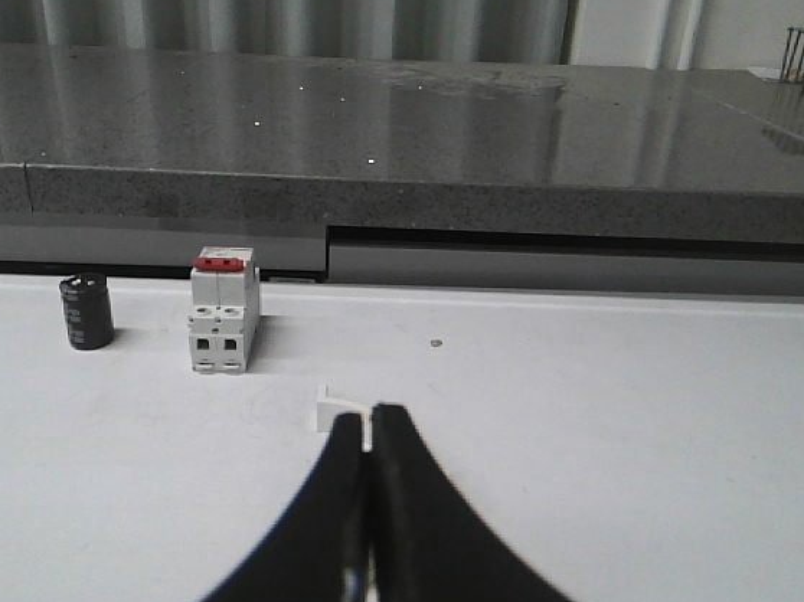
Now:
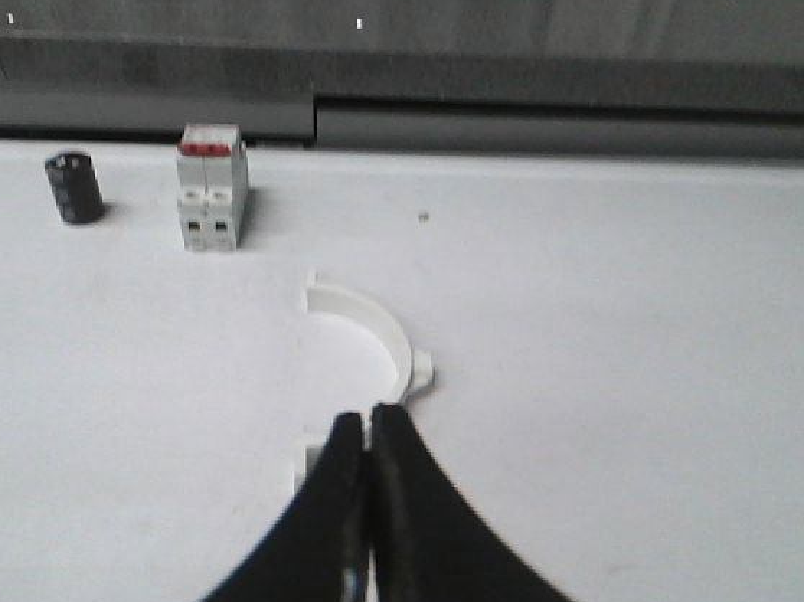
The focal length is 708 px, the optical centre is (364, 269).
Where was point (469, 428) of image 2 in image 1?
hidden
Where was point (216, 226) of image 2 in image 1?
[226, 344]
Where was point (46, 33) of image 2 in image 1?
[75, 168]
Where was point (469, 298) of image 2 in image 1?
[486, 419]
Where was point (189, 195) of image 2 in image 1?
[201, 310]
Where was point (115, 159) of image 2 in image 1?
[132, 289]
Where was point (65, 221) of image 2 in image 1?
[74, 345]
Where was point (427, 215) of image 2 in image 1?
[439, 341]
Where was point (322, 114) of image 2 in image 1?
[334, 249]
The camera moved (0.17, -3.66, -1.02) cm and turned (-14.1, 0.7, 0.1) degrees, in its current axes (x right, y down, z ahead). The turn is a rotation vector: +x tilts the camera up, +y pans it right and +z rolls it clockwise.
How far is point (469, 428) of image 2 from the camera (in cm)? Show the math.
In image 1: hidden, so can't triangulate
Estimated depth ≈ 37.9 cm
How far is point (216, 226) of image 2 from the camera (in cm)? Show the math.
In image 1: (226, 344)
Lens distortion: small
Without the rotation = (226, 344) rotated by (14.1, -0.7, -0.1) degrees = (216, 169)
Disparity in y = 169 - 226 = -57 px
Pixels from centre = 169 - 269 = -100 px
Depth = (focal length × move down - pixels from centre × move ahead) / disparity = (708 × (-3.66) - (-100) × (-1.02)) / (-57) = (-2591.28 - 102) / (-57) = -2693.28 / (-57) = 47.3 cm
